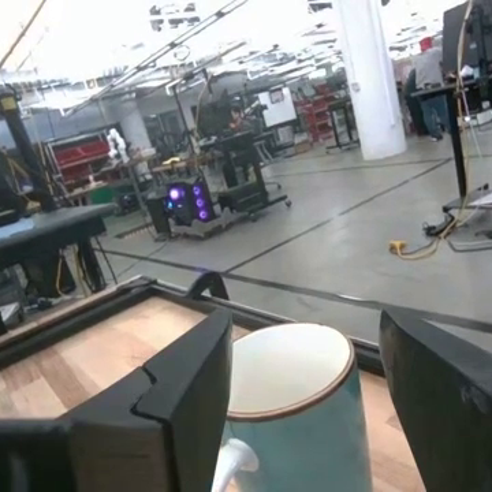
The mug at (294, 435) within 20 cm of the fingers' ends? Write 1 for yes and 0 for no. 1
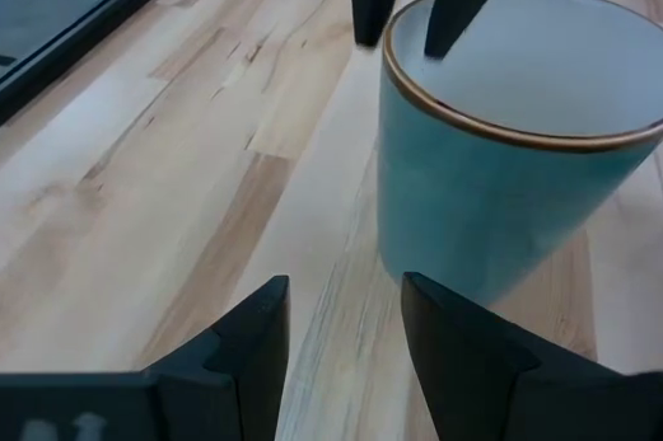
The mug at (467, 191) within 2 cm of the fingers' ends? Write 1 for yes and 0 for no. 0
